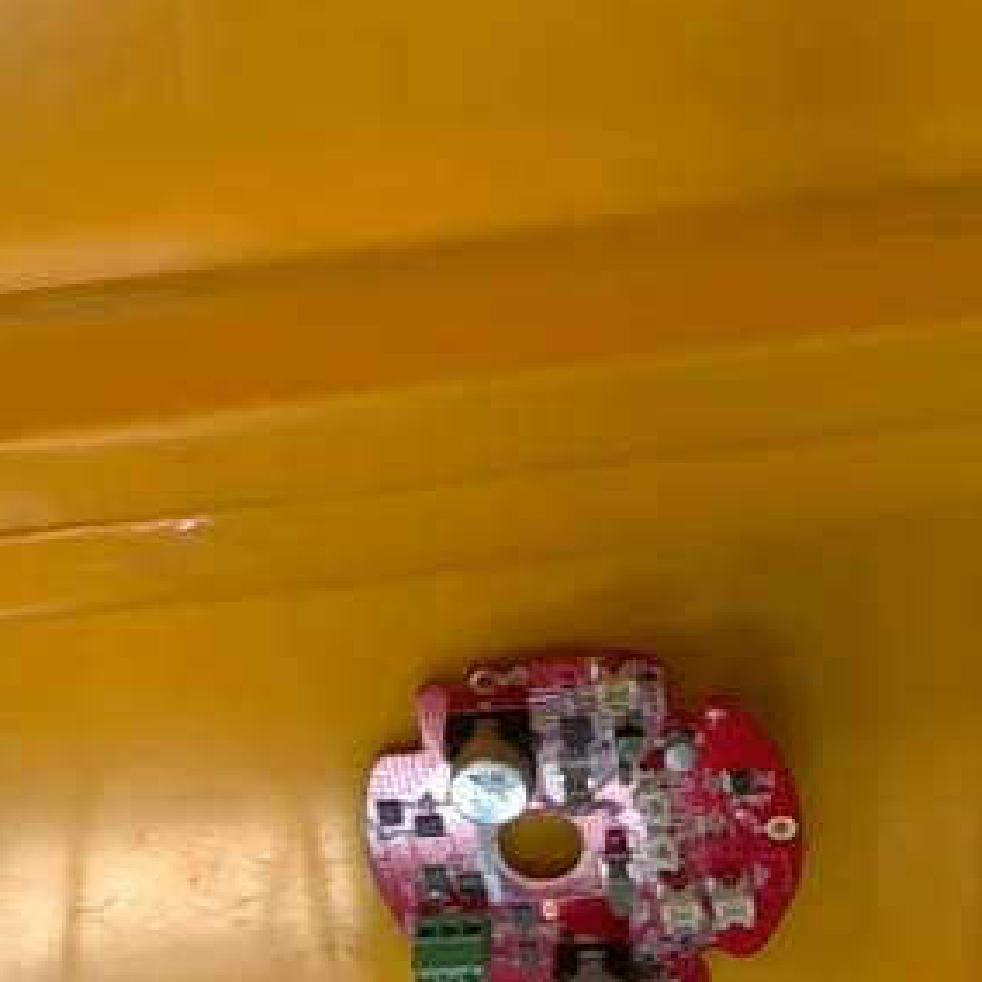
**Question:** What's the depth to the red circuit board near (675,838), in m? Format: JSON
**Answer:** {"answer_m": 0.282}

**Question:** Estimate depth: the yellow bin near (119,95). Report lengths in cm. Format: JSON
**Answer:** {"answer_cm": 24.2}

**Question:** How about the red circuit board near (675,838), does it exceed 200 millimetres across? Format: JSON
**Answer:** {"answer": false}

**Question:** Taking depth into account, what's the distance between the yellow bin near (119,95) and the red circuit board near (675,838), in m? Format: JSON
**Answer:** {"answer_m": 0.186}

